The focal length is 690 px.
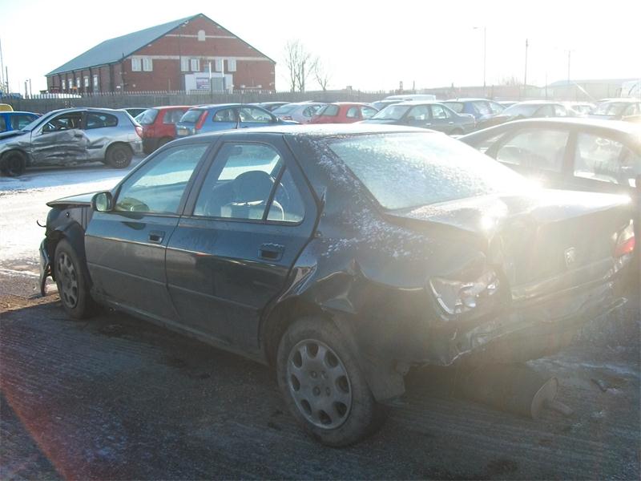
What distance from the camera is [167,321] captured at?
179 inches

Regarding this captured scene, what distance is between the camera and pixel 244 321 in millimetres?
3855

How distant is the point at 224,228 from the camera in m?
4.03

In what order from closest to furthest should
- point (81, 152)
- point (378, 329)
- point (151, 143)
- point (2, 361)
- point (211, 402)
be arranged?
point (378, 329), point (211, 402), point (2, 361), point (81, 152), point (151, 143)

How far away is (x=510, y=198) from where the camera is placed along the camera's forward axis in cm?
376

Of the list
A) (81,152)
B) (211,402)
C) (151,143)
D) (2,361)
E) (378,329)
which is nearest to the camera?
(378,329)

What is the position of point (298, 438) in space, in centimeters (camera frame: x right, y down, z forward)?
(-12, 103, 361)

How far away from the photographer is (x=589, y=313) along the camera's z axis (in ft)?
12.0

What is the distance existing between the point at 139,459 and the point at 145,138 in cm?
1940

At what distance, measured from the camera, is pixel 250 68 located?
225ft

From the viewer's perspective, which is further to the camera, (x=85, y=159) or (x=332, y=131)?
(x=85, y=159)

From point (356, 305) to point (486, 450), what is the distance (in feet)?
3.34

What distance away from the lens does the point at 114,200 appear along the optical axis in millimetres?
5070

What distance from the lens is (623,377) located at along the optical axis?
14.0 feet

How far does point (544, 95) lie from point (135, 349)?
70605 millimetres

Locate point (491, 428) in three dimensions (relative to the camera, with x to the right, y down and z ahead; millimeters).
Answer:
(906, 995, 3658)

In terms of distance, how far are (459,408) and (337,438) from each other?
86 centimetres

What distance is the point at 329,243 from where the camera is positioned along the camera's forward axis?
3.41m

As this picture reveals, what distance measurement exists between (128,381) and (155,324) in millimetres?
475

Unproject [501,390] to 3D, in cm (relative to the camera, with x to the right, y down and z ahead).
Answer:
(96, 80, 366)

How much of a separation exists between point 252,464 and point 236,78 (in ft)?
221

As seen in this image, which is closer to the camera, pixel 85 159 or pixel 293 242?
pixel 293 242

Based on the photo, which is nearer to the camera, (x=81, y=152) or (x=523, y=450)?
(x=523, y=450)
